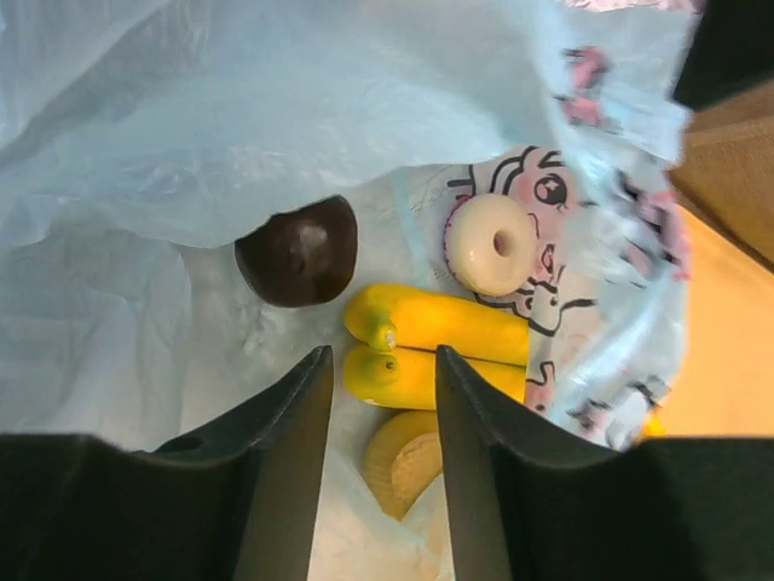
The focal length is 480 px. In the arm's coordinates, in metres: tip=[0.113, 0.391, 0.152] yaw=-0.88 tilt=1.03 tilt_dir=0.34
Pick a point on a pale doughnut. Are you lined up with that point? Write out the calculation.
Pale doughnut: pixel (490, 242)
Where the gripper would land if it went straight down: (265, 343)
Gap right in the image ≈ 0.139 m
Gap up in the image ≈ 0.064 m
Image right, in the arm's axes = (cos(yaw), sin(yaw)) = (cos(-0.88), sin(-0.88)) = (0.637, -0.771)
Image up, in the arm's axes = (-sin(yaw), cos(yaw)) = (0.771, 0.637)
Move = gap right * image right + gap up * image up = 0.139 * (0.637, -0.771) + 0.064 * (0.771, 0.637) = (0.138, -0.066) m
New position = tip + move = (0.113, 0.391) + (0.138, -0.066) = (0.251, 0.325) m
Distance to move = sqrt(0.138^2 + (-0.066)^2) = 0.153 m
Lined up (within 0.02 m)? 0.153 >= 0.02, so no
